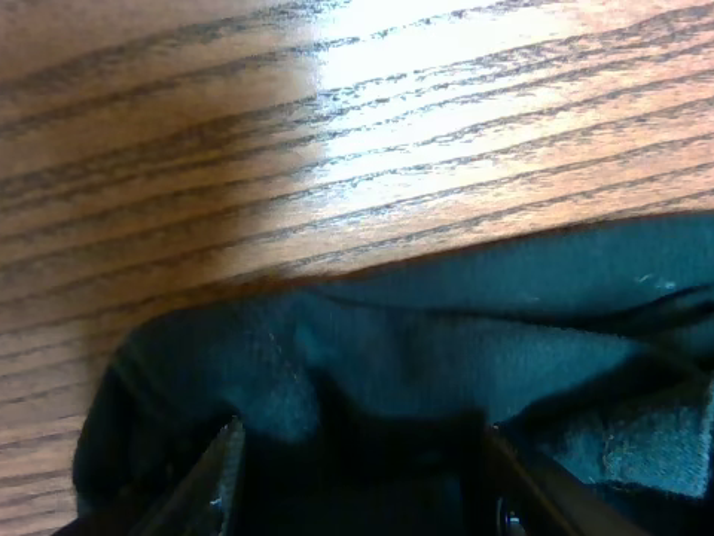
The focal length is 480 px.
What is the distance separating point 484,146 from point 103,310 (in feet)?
0.299

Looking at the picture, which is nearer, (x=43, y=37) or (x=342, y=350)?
(x=43, y=37)

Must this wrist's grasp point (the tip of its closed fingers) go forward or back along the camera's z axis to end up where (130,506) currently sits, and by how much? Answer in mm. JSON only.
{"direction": "back", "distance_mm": 36}

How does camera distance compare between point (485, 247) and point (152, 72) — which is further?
point (485, 247)

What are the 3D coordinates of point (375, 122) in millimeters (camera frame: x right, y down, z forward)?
(4, -31, 102)

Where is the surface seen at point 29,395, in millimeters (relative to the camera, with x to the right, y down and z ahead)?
(-73, 28, 107)

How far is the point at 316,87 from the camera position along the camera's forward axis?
98 mm

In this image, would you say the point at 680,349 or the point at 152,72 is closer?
the point at 152,72

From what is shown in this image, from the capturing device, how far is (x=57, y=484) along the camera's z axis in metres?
0.116

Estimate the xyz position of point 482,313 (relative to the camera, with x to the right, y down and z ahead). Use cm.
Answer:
(3.0, 1.1, 11.6)

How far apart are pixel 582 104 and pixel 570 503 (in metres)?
0.088

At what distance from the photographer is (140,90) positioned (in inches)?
3.60

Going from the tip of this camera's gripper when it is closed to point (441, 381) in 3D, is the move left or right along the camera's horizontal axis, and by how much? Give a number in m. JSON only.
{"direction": "right", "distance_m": 0.018}

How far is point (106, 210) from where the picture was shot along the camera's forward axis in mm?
98

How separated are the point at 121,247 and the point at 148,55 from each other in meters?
0.038

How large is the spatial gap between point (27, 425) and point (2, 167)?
0.058 meters

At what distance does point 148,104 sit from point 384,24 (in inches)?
1.92

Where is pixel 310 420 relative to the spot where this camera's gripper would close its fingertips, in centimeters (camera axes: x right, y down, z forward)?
(-1.1, -0.1, 1.0)

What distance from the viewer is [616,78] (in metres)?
0.110

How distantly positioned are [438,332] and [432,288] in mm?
11

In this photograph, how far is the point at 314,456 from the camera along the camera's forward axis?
0.106m

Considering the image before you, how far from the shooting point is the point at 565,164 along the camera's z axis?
0.115 m

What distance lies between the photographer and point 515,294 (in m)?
0.117

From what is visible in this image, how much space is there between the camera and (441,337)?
0.361ft

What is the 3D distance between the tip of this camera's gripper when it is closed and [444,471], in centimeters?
2.5
